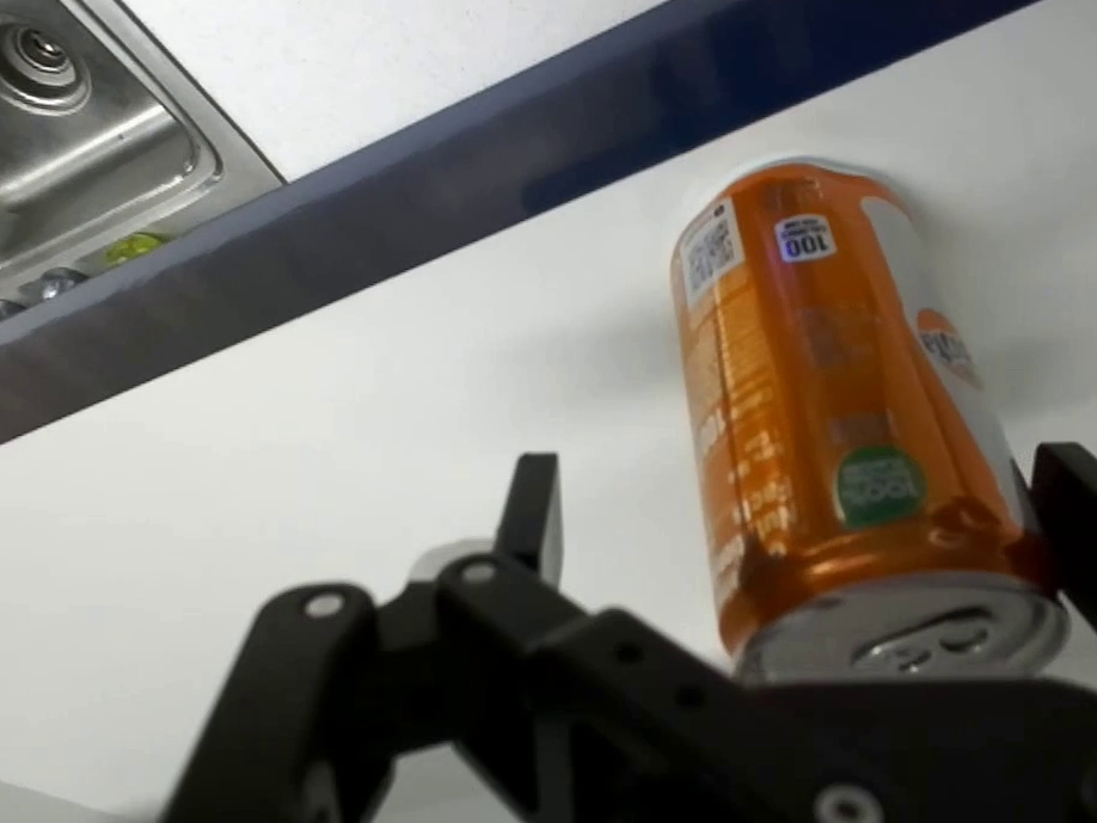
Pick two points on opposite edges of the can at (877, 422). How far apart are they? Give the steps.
Actual size ≈ 5.5 cm
Endpoints: (695, 447), (990, 407)
Apparent size = sqrt((990 - 695)^2 + (447 - 407)^2) = 298 px
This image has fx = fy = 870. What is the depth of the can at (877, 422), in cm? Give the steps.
Depth = focal length * actual size / apparent size = 870 * 5.5 / 298 = 16.1 cm
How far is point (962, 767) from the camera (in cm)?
8.1
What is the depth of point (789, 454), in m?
0.15
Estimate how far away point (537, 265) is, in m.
0.21
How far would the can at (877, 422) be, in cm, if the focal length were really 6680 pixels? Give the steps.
Depth = focal length * actual size / apparent size = 6680 * 5.5 / 298 = 123.3 cm
